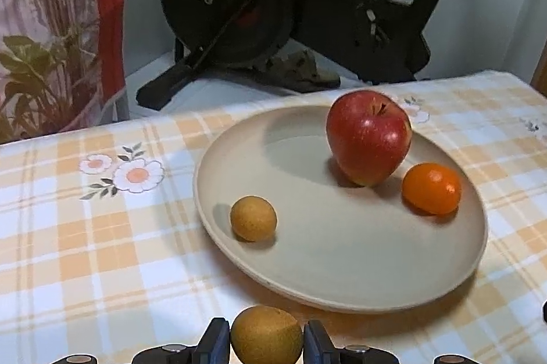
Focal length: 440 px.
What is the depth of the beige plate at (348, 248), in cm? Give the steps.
Real span ≈ 18.8 cm
Opposite edges: (196, 169), (482, 253)
Apparent span = √((482 − 196)² + (253 − 169)²) = 298 px
Distance from the camera = focal length × real span / apparent span = 440 × 18.8 / 298 = 27.8 cm
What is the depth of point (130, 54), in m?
1.337
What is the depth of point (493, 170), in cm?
34.8
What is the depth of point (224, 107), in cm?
39.3
